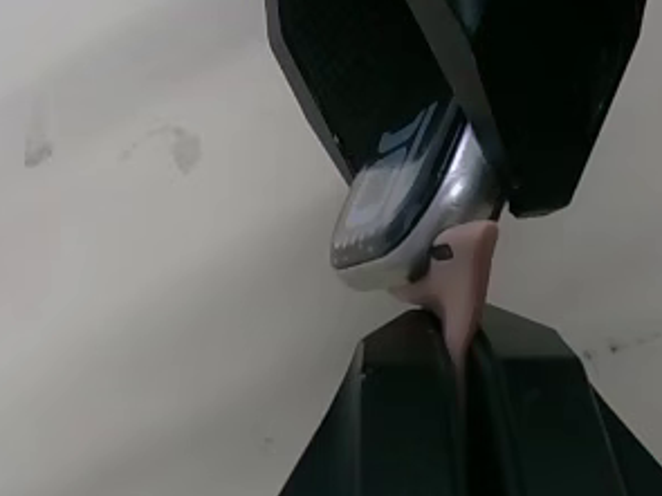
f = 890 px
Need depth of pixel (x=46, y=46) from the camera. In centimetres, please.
roughly 30.3 cm

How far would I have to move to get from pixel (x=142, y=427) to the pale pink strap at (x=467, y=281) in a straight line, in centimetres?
roughly 12.0 cm

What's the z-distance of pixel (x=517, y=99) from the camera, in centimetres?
roughly 7.5 cm

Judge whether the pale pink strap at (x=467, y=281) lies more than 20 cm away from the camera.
no

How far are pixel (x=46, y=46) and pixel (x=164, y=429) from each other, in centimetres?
roughly 17.1 cm

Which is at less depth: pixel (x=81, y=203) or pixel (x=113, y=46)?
pixel (x=81, y=203)

